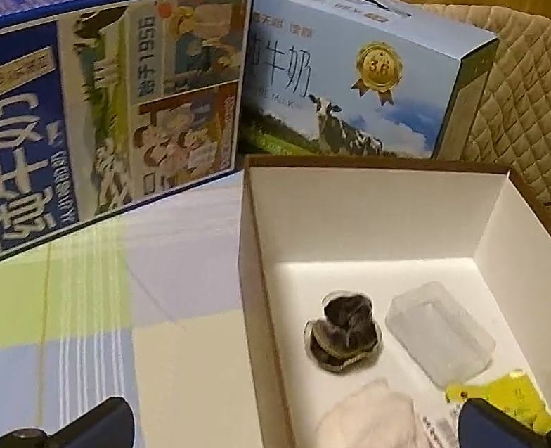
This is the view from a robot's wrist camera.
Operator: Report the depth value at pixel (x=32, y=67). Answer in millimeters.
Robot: 368mm, roughly.
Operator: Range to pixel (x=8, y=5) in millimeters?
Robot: About 354mm.
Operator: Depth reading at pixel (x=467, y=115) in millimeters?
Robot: Roughly 505mm from the viewpoint.
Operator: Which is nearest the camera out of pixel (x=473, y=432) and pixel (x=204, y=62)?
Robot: pixel (x=473, y=432)
